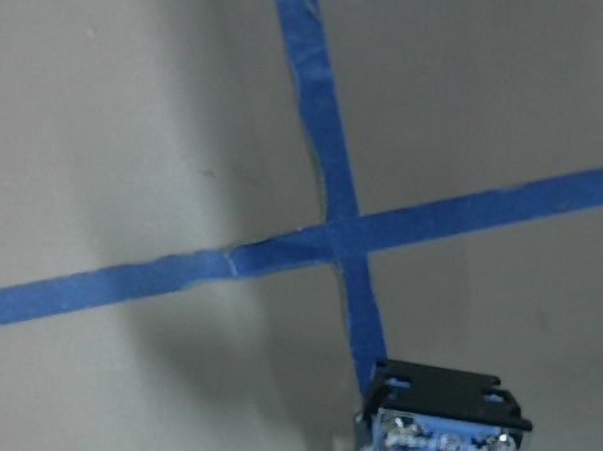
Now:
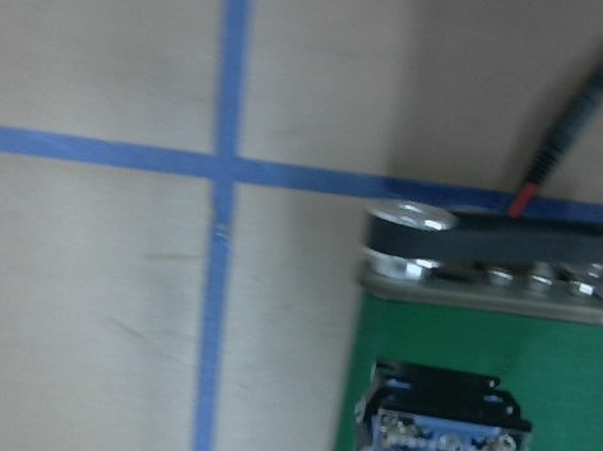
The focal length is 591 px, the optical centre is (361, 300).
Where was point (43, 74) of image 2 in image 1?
out of view
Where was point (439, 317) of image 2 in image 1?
out of view
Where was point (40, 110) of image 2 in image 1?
out of view
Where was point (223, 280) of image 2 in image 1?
out of view
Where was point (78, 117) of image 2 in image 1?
out of view
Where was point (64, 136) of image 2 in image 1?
out of view
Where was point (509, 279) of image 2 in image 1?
out of view
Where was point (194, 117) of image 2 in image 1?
out of view
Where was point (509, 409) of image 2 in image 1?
on the gripper
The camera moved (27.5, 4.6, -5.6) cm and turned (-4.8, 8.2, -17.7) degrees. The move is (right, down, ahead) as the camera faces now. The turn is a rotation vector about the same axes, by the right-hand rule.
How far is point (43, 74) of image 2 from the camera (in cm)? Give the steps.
Match in image 1: out of view, so can't triangulate
Depth by eye ≈ 22.0 cm
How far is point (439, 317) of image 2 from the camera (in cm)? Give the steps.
Match in image 1: out of view, so can't triangulate
Depth by eye ≈ 19.1 cm
